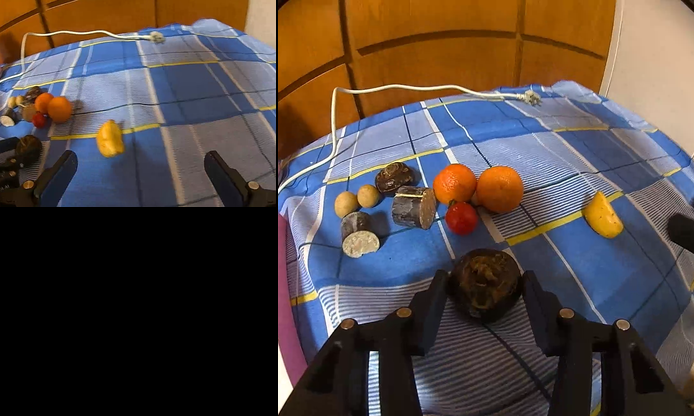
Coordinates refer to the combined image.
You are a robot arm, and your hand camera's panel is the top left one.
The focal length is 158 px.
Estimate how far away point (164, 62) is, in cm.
33.7
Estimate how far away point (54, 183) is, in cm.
7.0
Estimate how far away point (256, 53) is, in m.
0.363
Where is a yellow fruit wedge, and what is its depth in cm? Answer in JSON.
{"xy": [110, 139], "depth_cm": 18.1}
